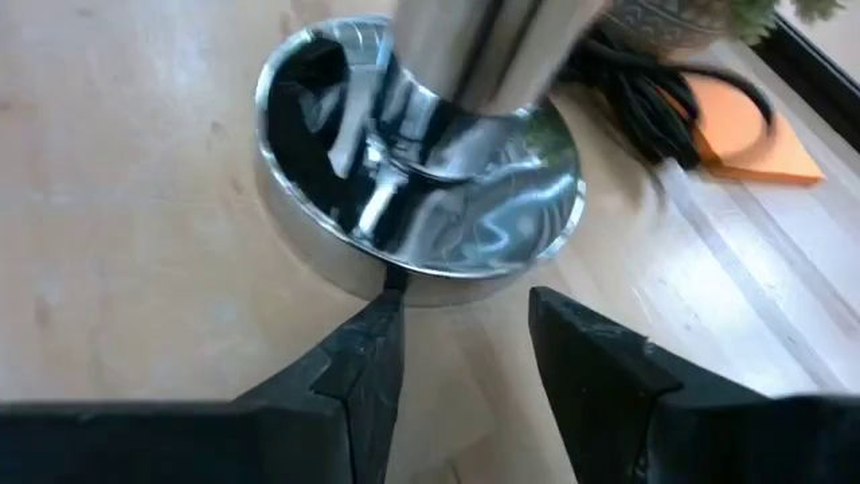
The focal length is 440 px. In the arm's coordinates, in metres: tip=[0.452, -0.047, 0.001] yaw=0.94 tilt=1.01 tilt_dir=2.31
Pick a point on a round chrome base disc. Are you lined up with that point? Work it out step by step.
Round chrome base disc: pixel (466, 233)
Where the gripper would land if lowered vertically: (460, 327)
Gap right in the picture ≈ -0.004 m
Gap up in the picture ≈ 0.017 m
Picture right, in the arm's axes = (cos(yaw), sin(yaw)) = (cos(0.94), sin(0.94)) = (0.590, 0.808)
Picture up, in the arm's axes = (-sin(yaw), cos(yaw)) = (-0.808, 0.590)
Move = gap right × picture right + gap up × picture up = -0.004 × (0.590, 0.808) + 0.017 × (-0.808, 0.590) = (-0.016, 0.007) m
New position = tip + move = (0.452, -0.047) + (-0.016, 0.007) = (0.436, -0.040) m
Length of the move = √((-0.016)² + 0.007²) = 0.017 m
Lined up (within 0.02 m)? 0.017 < 0.02, so yes
